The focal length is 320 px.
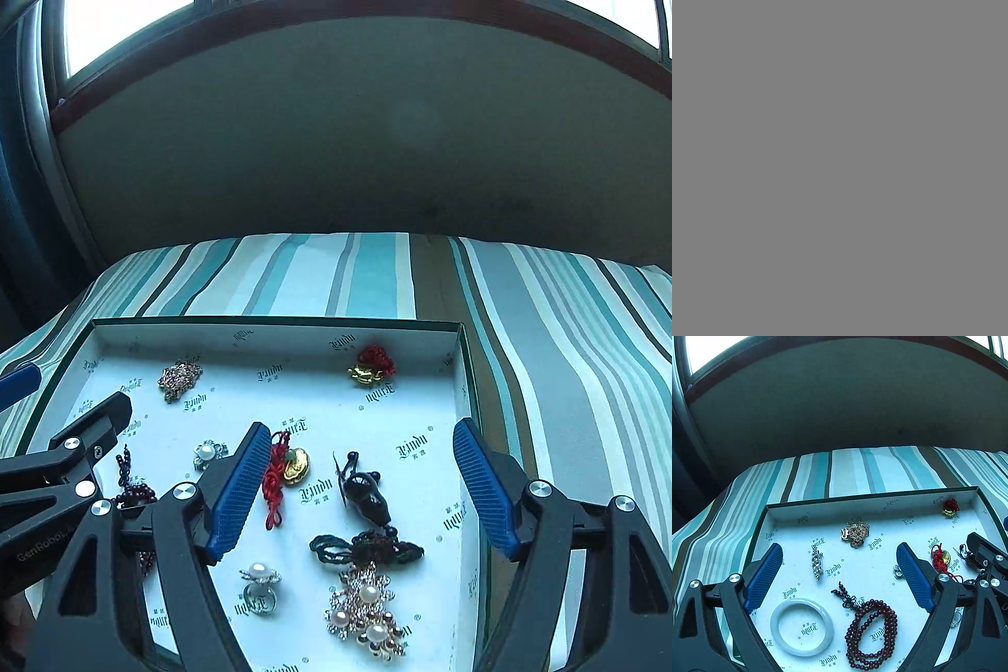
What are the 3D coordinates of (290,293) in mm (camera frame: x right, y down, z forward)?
(-41, -39, 285)

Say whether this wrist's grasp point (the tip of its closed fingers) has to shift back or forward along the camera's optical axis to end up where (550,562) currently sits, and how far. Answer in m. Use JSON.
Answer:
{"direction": "back", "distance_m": 0.088}

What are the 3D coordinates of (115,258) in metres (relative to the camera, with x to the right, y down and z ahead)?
(-0.643, -0.227, 0.732)

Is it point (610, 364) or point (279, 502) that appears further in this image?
point (610, 364)

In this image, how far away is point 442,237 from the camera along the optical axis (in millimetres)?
361

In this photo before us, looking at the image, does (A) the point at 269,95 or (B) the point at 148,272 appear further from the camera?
(A) the point at 269,95

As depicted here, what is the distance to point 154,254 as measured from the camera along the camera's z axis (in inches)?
17.13

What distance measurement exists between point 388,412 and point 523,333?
0.146 meters

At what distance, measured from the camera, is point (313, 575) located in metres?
0.123

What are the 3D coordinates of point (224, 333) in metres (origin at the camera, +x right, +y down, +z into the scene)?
(-0.081, -0.003, 0.222)

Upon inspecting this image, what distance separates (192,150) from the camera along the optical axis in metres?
0.518

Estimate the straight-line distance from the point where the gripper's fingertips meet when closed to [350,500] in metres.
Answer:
0.052

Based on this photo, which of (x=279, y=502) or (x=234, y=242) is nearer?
(x=279, y=502)

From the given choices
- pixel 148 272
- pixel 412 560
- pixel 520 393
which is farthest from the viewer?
pixel 148 272

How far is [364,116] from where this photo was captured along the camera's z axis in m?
0.453

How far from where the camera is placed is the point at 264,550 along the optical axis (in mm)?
134

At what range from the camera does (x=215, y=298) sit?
0.973ft

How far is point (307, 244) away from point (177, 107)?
18.21 inches

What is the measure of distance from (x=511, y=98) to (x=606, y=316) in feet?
1.370

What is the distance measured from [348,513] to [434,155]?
565mm

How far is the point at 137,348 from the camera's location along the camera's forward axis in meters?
0.251

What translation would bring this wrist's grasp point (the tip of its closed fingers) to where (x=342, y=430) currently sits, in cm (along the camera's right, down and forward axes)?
(-0.8, 1.5, 5.4)

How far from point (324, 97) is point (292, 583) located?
621 millimetres

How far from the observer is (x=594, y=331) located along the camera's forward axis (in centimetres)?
22.9

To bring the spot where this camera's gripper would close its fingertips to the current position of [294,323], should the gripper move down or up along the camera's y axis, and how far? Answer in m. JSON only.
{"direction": "up", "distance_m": 0.049}

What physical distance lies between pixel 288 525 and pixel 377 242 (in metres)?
0.312

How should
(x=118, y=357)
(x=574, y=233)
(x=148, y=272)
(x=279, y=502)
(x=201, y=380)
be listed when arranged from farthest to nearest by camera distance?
(x=574, y=233) > (x=148, y=272) > (x=118, y=357) > (x=201, y=380) > (x=279, y=502)
